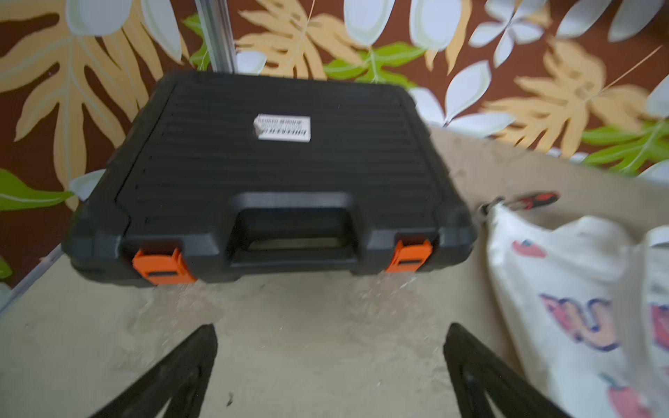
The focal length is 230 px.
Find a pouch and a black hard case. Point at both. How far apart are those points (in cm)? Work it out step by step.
Pouch: pixel (564, 290), depth ~ 24.5 cm
Black hard case: pixel (275, 173), depth ~ 23.4 cm
Difference in the image plane ~ 32.0 cm
Depth difference = 24.5 - 23.4 = 1.1 cm
Total distance = sqrt(difference in the image plane**2 + depth difference**2) = sqrt(32.0**2 + 1.1**2) = 32.0 cm
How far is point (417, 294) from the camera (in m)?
0.26
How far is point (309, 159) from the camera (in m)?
0.25
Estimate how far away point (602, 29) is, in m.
0.33
